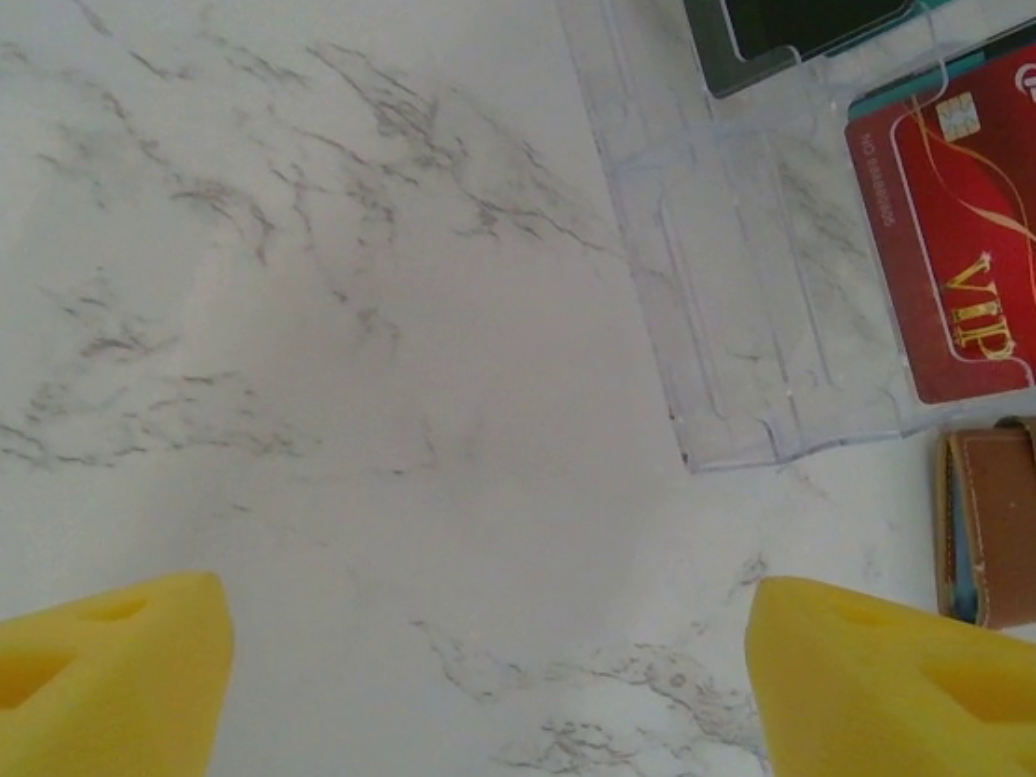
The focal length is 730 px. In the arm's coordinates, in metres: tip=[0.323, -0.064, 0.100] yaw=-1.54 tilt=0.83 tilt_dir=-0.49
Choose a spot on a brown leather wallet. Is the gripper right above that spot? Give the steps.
Brown leather wallet: pixel (1008, 483)
Spot straight below the gripper: (311, 568)
Offset right in the picture ≈ 0.258 m
Offset up in the picture ≈ 0.028 m
Picture right, in the arm's axes = (cos(yaw), sin(yaw)) = (cos(-1.54), sin(-1.54)) = (0.031, -1.000)
Picture up, in the arm's axes = (-sin(yaw), cos(yaw)) = (1.000, 0.031)
Move = offset right × picture right + offset up × picture up = 0.258 × (0.031, -1.000) + 0.028 × (1.000, 0.031) = (0.036, -0.257) m
Goal = tip + move = (0.323, -0.064) + (0.036, -0.257) = (0.359, -0.321) m
Distance to move = √(0.036² + (-0.257)²) = 0.260 m
Lined up (within 0.02 m)? 0.260 ≥ 0.02, so no
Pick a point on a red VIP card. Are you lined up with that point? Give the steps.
Red VIP card: pixel (971, 174)
Spot straight below the gripper: (311, 568)
Offset right in the picture ≈ 0.151 m
Offset up in the picture ≈ 0.104 m
Picture right, in the arm's axes = (cos(yaw), sin(yaw)) = (cos(-1.54), sin(-1.54)) = (0.031, -1.000)
Picture up, in the arm's axes = (-sin(yaw), cos(yaw)) = (1.000, 0.031)
Move = offset right × picture right + offset up × picture up = 0.151 × (0.031, -1.000) + 0.104 × (1.000, 0.031) = (0.109, -0.148) m
Goal = tip + move = (0.323, -0.064) + (0.109, -0.148) = (0.432, -0.212) m
Distance to move = √(0.109² + (-0.148)²) = 0.184 m
Lined up (within 0.02 m)? 0.184 ≥ 0.02, so no
